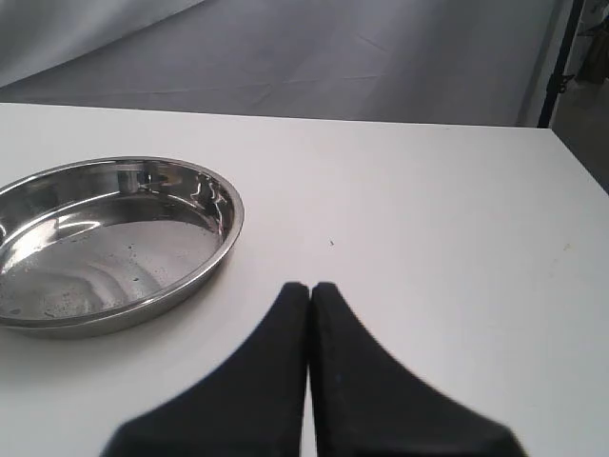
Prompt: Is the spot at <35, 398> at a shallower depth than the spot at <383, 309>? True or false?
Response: True

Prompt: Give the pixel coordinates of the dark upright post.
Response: <562, 54>

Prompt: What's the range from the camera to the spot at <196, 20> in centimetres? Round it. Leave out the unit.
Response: 107

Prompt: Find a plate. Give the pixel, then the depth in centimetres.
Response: <232, 231>, 38 centimetres

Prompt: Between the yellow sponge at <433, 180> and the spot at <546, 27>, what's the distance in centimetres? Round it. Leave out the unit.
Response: Not in the image

